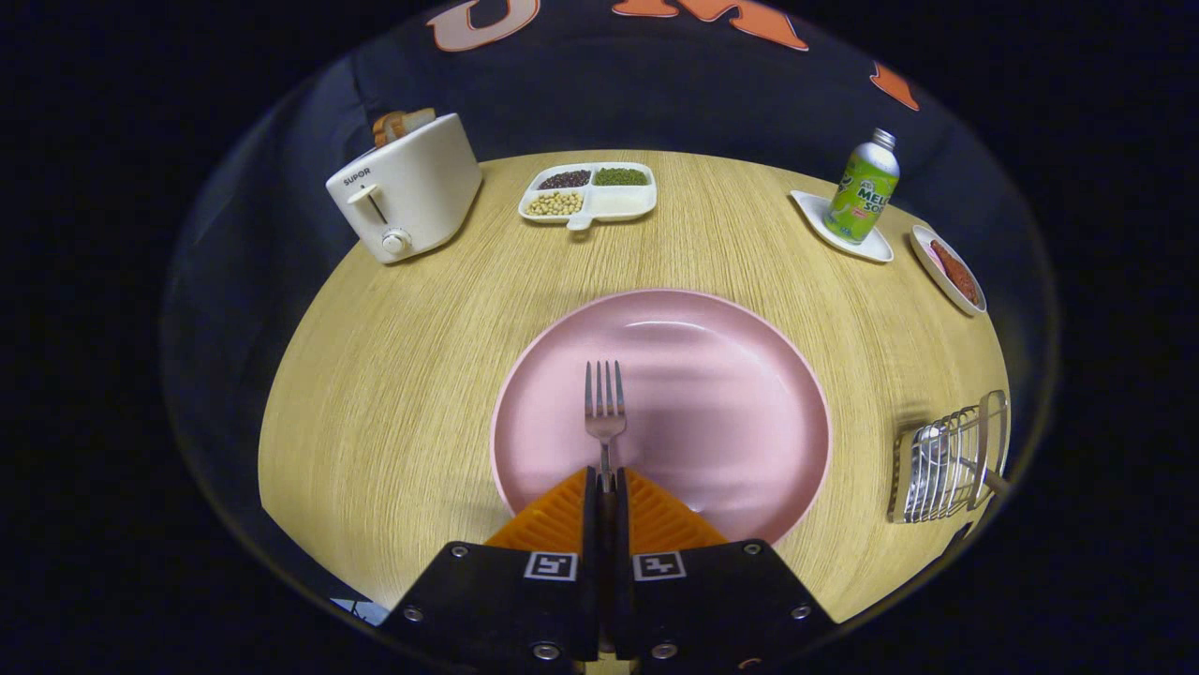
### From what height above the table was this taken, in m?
0.187 meters

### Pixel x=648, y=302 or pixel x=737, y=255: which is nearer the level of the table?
pixel x=737, y=255

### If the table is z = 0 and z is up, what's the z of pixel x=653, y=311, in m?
0.015 meters

